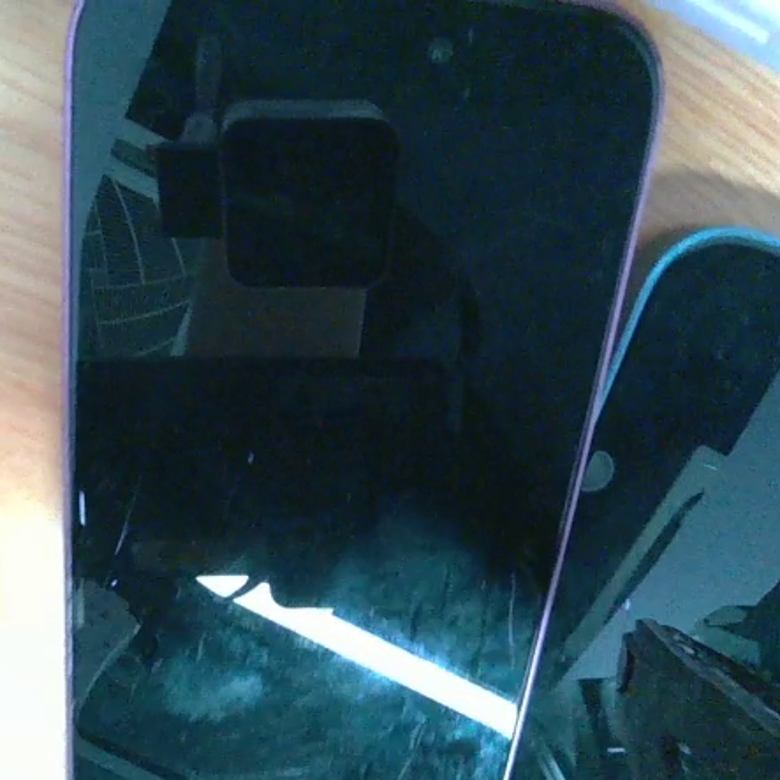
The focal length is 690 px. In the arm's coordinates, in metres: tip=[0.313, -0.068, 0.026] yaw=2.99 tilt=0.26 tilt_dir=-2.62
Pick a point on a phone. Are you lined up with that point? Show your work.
Phone: pixel (354, 215)
Going straight down, the gripper lands at: (286, 630)
Offset right in the image: about 0.008 m
Offset up in the image: about 0.059 m
Image right, in the arm's axes = (cos(yaw), sin(yaw)) = (cos(2.99), sin(2.99)) = (-0.989, 0.151)
Image up, in the arm's axes = (-sin(yaw), cos(yaw)) = (-0.151, -0.989)
Move = offset right * image right + offset up * image up = 0.008 * (-0.989, 0.151) + 0.059 * (-0.151, -0.989) = (-0.017, -0.057) m
Target = tip + move = (0.313, -0.068) + (-0.017, -0.057) = (0.296, -0.125) m
Distance to move = sqrt((-0.017)^2 + (-0.057)^2) = 0.059 m
Lined up (within 0.02 m)? 0.059 >= 0.02, so no
